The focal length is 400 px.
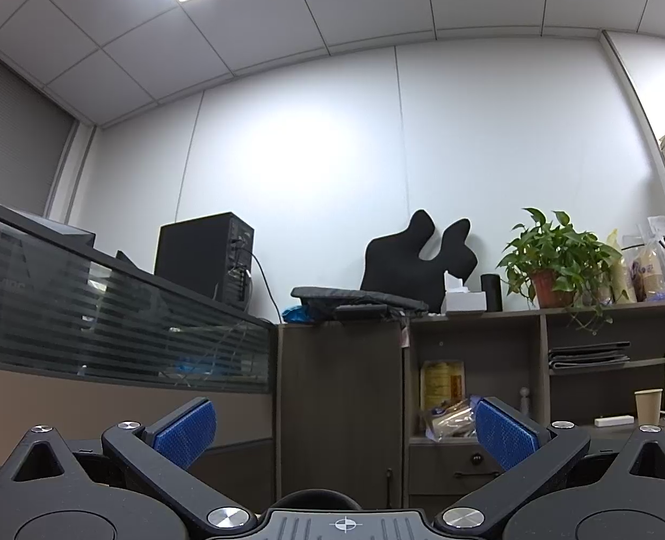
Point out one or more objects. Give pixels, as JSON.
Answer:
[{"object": "glass partition", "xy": [78, 320]}]

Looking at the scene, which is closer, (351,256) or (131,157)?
(351,256)

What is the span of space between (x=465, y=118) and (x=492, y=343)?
1032mm

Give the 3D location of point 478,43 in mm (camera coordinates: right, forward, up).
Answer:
(758, 1801, 1236)

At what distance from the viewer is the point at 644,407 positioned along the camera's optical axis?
2.251ft

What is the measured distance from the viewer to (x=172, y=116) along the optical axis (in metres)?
2.319

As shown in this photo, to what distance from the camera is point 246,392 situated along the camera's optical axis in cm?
108.8

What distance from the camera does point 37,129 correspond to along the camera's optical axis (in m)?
2.090

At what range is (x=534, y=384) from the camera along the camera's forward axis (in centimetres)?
113.1

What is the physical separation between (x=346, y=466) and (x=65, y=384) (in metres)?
0.826

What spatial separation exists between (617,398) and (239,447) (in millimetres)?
1277

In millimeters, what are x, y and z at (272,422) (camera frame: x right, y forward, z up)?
(-194, 1188, -477)

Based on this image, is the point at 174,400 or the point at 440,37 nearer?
the point at 174,400

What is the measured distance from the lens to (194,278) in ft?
4.781

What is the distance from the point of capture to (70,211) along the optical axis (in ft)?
7.485

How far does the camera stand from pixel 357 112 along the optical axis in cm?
186.5

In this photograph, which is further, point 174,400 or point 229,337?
point 229,337

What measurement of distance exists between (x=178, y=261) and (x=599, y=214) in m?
1.717
